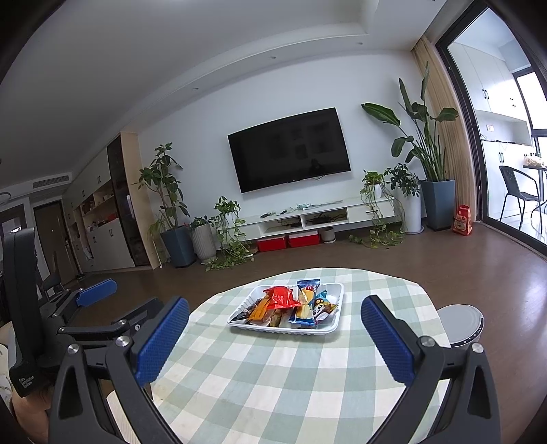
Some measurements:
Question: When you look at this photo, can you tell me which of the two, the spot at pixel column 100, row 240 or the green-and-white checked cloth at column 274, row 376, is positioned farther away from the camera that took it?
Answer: The spot at pixel column 100, row 240

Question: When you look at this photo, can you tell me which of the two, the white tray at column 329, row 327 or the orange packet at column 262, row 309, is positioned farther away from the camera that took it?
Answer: The orange packet

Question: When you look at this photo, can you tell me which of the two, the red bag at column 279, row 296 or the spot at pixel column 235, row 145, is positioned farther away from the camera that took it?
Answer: The spot at pixel column 235, row 145

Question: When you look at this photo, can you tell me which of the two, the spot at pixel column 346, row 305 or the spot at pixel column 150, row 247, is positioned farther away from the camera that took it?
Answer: The spot at pixel column 150, row 247

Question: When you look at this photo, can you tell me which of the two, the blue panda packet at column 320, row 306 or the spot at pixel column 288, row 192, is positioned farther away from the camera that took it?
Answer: The spot at pixel column 288, row 192

